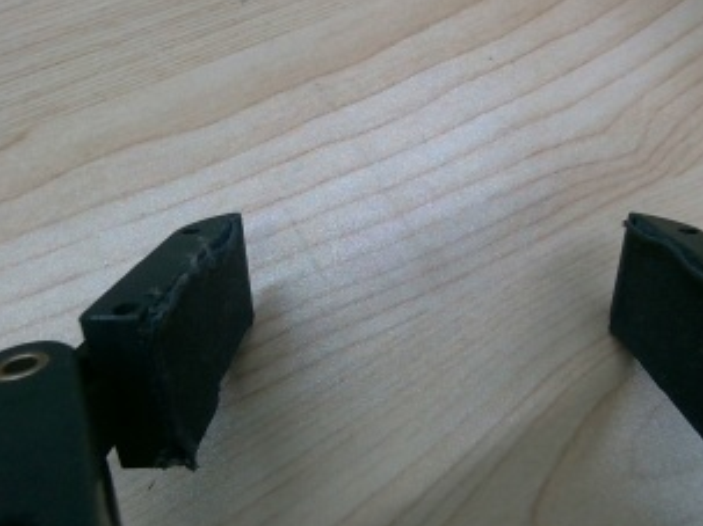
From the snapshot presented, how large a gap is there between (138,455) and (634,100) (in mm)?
130

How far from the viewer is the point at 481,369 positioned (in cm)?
9.5

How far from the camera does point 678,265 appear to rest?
6.6cm

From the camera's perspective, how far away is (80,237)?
0.112m

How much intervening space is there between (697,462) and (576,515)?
25 millimetres

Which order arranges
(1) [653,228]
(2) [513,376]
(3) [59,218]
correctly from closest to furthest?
(1) [653,228], (2) [513,376], (3) [59,218]

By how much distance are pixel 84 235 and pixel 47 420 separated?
6.5cm

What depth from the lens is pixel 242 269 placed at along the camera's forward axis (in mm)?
91

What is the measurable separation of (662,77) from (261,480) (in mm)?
133

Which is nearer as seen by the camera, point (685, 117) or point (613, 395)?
point (613, 395)

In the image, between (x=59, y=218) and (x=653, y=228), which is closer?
(x=653, y=228)

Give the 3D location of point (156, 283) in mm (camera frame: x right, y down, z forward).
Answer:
(-26, 3, 71)

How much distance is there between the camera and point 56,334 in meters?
0.103

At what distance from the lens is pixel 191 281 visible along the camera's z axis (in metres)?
0.074

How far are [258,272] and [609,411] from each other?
0.074 metres

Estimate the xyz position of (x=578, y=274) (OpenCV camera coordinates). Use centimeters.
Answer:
(4.8, 0.2, 10.1)

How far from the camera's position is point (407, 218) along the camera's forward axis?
0.109m

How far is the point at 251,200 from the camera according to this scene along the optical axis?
0.114 m

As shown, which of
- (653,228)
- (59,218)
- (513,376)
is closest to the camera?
(653,228)

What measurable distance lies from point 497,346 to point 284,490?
47 mm

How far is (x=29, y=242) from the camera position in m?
0.112

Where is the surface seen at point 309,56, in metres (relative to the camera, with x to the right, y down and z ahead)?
(-0.011, -0.054, 0.131)

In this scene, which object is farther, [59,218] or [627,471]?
[59,218]
